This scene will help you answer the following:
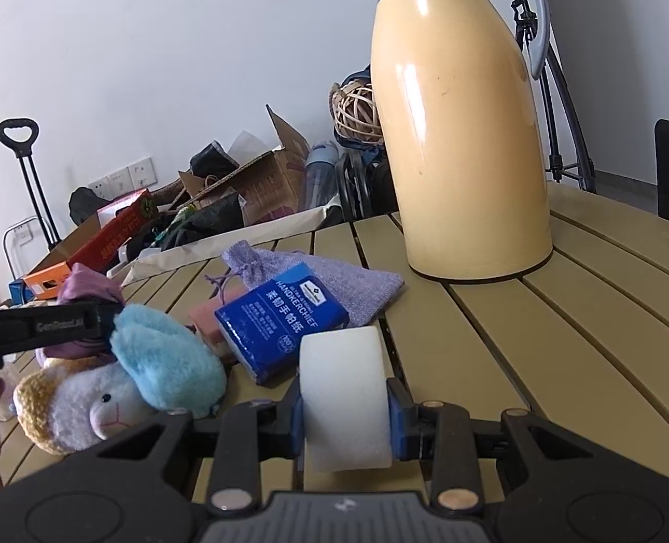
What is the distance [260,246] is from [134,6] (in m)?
1.05

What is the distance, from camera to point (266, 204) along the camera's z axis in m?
0.76

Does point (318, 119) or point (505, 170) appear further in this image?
point (318, 119)

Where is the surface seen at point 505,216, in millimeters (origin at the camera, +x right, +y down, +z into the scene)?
(134, -45, 280)

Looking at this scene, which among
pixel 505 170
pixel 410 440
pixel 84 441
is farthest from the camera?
pixel 505 170

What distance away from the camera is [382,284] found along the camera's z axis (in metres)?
0.32

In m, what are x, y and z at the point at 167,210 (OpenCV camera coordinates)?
(-0.464, -0.173, 0.993)

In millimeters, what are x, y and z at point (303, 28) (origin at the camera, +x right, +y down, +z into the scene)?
(-99, -739, 998)

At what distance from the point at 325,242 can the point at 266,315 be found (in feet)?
0.95

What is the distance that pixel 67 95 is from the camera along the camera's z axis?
99.8cm

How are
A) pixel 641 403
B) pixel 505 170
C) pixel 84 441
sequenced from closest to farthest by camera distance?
pixel 641 403 → pixel 84 441 → pixel 505 170

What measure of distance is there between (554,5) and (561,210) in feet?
6.02

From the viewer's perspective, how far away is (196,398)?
206mm

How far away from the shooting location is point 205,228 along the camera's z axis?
2.168 ft

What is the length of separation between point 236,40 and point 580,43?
67.71 inches

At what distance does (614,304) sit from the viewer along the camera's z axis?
0.707 ft

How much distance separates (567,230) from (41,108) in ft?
5.12

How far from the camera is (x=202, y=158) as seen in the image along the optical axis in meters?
0.94

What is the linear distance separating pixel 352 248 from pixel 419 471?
35.1cm

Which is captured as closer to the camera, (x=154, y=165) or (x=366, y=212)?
(x=366, y=212)

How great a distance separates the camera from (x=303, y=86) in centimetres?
105.9

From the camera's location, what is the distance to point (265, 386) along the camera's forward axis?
24.0 centimetres
